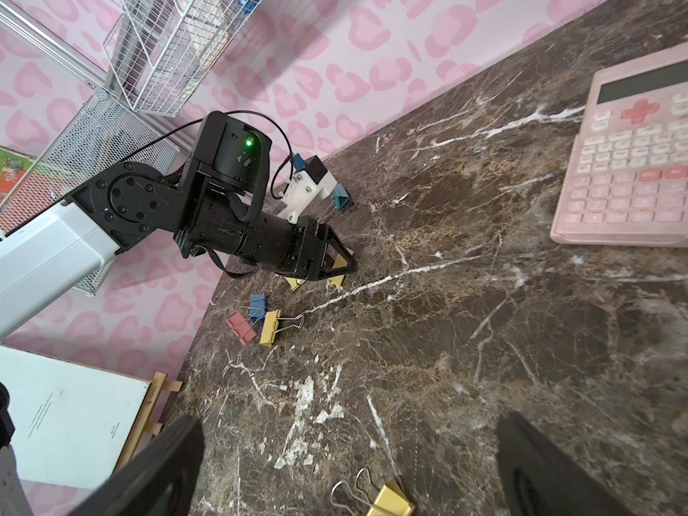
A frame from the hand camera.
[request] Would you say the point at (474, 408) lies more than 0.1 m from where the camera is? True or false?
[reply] true
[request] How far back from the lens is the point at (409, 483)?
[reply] approximately 0.252 m
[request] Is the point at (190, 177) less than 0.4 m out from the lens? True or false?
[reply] true
